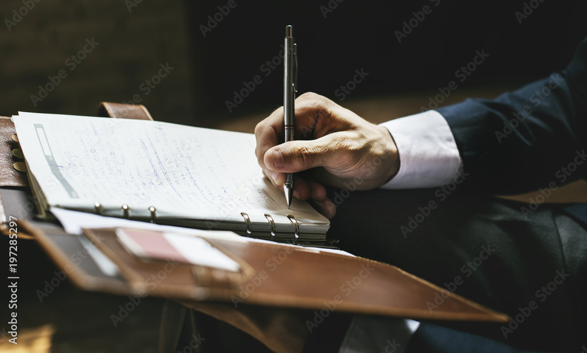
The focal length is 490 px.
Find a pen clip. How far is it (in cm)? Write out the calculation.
Position in the image: (295, 68)
Endpoints: (294, 43), (294, 97)
Size in pixels = 97 - 43 = 54 px
Physical size ≈ 4.4 cm
Depth = focal length · physical size / size in pixels = 490 · 4.4 / 54 = 39.9 cm
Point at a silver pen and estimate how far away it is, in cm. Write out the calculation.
Position in the image: (289, 100)
Endpoints: (289, 26), (289, 207)
Size in pixels = 207 - 26 = 181 px
Physical size ≈ 14.1 cm
Depth = focal length · physical size / size in pixels = 490 · 14.1 / 181 = 38.2 cm
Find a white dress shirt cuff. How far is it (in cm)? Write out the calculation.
Position in the image: (424, 151)
Endpoints: (419, 113), (428, 187)
Size in pixels = √((428 - 419)² + (187 - 113)²) = 75 px
Physical size ≈ 6.7 cm
Depth = focal length · physical size / size in pixels = 490 · 6.7 / 75 = 43.8 cm
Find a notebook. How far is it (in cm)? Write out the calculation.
Position in the image: (158, 175)
Endpoints: (19, 140), (327, 220)
Size in pixels = √((327 - 19)² + (220 - 140)²) = 318 px
Physical size ≈ 22.0 cm
Depth = focal length · physical size / size in pixels = 490 · 22.0 / 318 = 33.9 cm
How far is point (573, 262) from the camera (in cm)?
38.8
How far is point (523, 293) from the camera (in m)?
0.376
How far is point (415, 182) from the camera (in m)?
0.436
